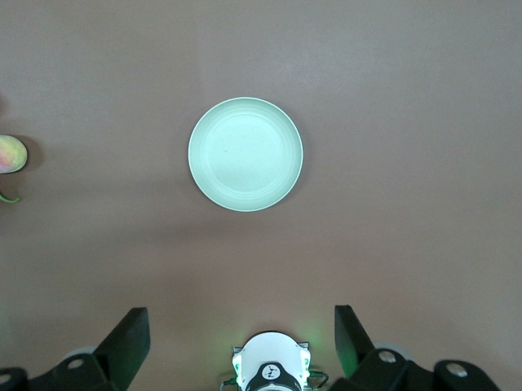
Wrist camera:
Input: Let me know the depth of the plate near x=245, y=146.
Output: approx. 0.635 m
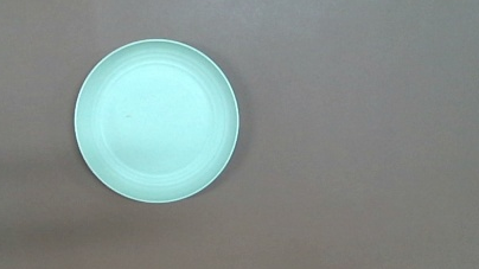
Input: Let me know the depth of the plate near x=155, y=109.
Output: approx. 0.644 m
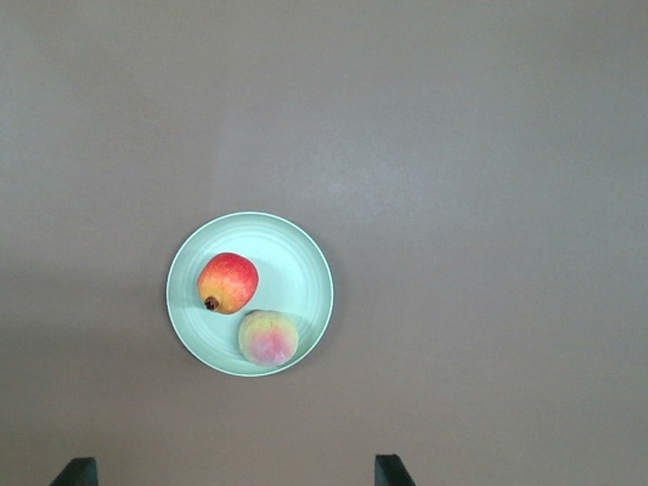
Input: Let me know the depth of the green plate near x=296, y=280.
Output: approx. 0.654 m
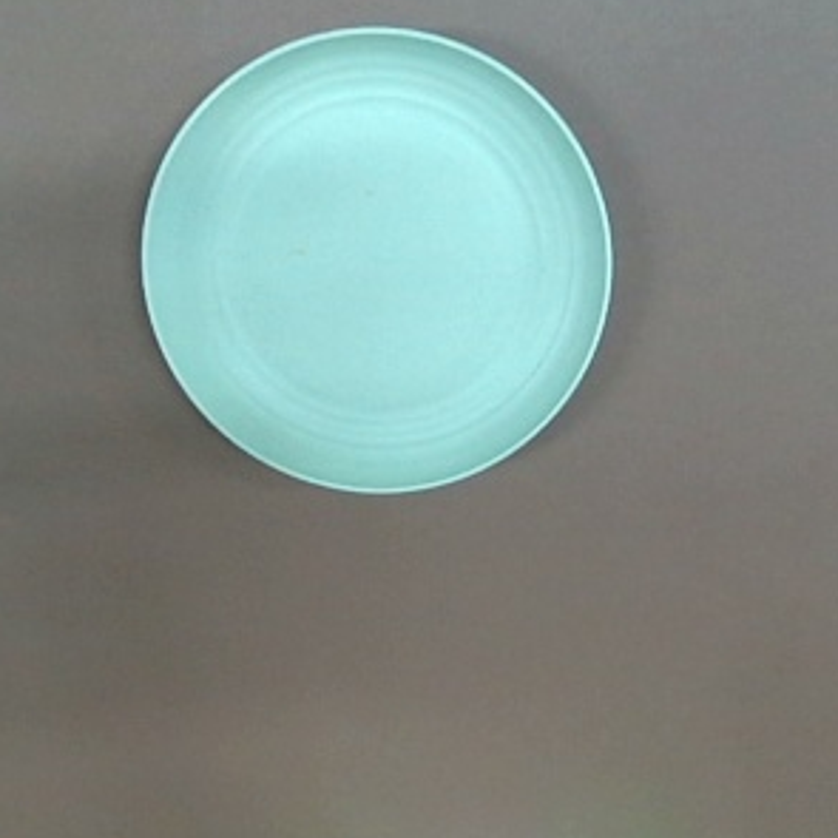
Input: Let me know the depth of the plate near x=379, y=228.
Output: approx. 0.539 m
